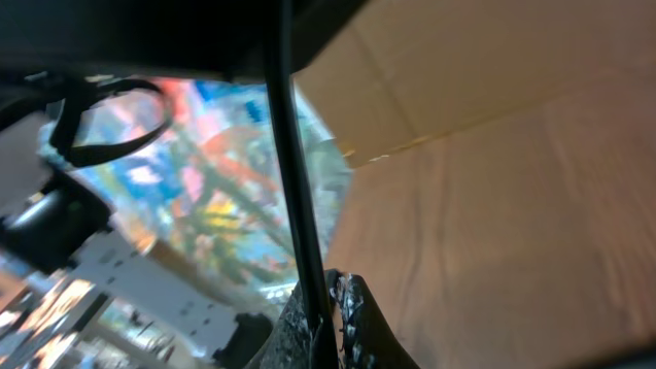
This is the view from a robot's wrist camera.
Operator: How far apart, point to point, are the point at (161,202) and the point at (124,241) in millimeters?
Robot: About 1031 mm, straight-line.
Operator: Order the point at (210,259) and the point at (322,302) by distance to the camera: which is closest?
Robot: The point at (322,302) is nearer the lens.
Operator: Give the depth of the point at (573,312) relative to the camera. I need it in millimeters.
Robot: It's roughly 369 mm from the lens.
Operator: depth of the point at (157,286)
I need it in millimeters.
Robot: 406 mm from the camera.
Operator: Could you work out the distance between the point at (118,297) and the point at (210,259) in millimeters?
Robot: roughly 1173 mm
